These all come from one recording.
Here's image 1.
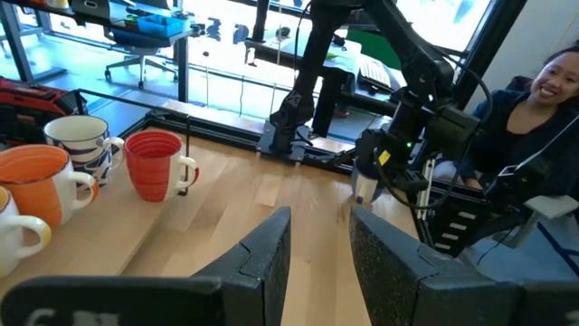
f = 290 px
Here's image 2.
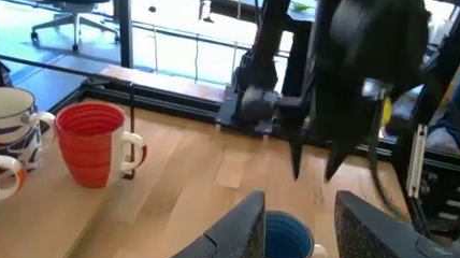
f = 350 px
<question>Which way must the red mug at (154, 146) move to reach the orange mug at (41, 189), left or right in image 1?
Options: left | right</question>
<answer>left</answer>
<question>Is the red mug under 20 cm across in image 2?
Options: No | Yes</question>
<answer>Yes</answer>
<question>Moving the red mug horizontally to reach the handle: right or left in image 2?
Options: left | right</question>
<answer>left</answer>
